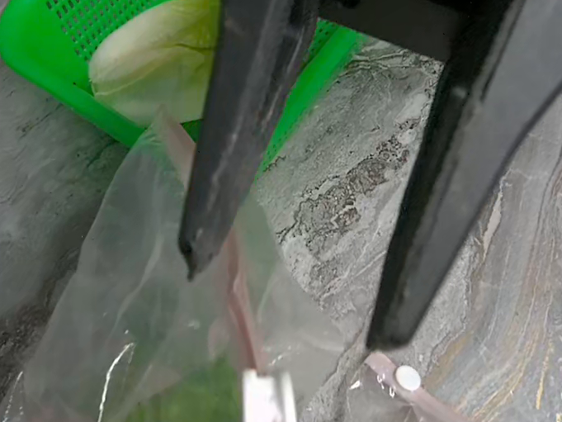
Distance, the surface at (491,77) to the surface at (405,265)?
approx 2.9 centimeters
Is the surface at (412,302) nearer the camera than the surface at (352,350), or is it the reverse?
Pretty sure it's the surface at (412,302).
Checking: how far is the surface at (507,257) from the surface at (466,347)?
About 7.2 centimeters.
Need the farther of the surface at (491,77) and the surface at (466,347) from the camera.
The surface at (466,347) lies farther out.
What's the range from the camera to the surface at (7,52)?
About 41.1 centimeters.
